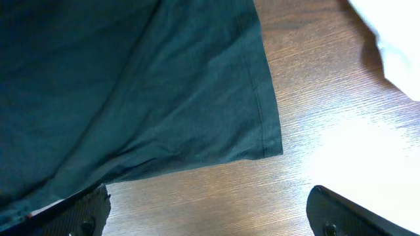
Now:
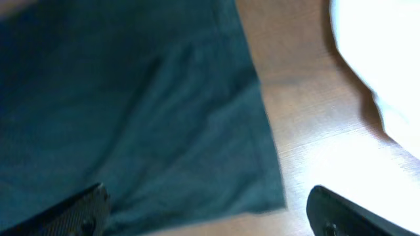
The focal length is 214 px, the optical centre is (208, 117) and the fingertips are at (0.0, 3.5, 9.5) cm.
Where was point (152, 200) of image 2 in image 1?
[154, 145]
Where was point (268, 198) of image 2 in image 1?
[265, 145]
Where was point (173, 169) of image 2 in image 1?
[174, 115]
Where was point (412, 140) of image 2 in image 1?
[412, 84]
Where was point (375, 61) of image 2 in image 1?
out of view
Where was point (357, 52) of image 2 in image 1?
out of view
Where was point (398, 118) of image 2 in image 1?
[400, 60]
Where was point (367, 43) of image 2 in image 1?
out of view
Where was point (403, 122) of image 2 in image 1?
[404, 65]
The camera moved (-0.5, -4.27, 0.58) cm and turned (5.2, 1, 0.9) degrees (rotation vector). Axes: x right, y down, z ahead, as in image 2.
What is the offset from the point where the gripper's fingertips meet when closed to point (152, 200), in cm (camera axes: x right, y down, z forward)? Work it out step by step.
Same point in image 1: (154, 145)
Lens distortion: small
Corrected for the turn = (154, 145) rotated by (-5.2, -1, -0.9) degrees = (150, 166)
Disparity in y = 166 - 200 = -34 px
Pixels from centre = 166 - 117 = 49 px
Depth = (focal length · move down - pixels from centre · move ahead) / disparity = (214 · (-4.27) - 49 · 0.58) / (-34) = (-913.78 - 28.42) / (-34) = -942.2 / (-34) = 27.7 cm
Right of the camera ≈ -7.2 cm
Down from the camera ≈ 10.9 cm
Offset = (right, down, depth) - fingertips = (-7.2, 10.9, 27.7) - (0.0, 3.5, 9.5) = (-7.2, 7.4, 18.2) cm
If I closed now, would that point be between the fingertips? no
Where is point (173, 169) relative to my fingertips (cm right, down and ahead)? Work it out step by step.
Same point in image 1: (174, 115)
Lens distortion: small
Corrected for the turn = (174, 115) rotated by (-5.2, -1, -0.9) degrees = (170, 135)
Disparity in y = 135 - 169 = -34 px
Pixels from centre = 135 - 117 = 18 px
Depth = (focal length · move down - pixels from centre · move ahead) / disparity = (214 · (-4.27) - 18 · 0.58) / (-34) = (-913.78 - 10.44) / (-34) = -924.22 / (-34) = 27.2 cm
Right of the camera = (x - centre x) · depth / focal length = (173 - 208) · 27.2 / 214 = -4.4 cm
Down from the camera = (y - centre y) · depth / focal length = (169 - 117) · 27.2 / 214 = 6.6 cm
Offset = (right, down, depth) - fingertips = (-4.4, 6.6, 27.2) - (0.0, 3.5, 9.5) = (-4.4, 3.1, 17.7) cm
If I closed now, would that point be between the fingertips? no
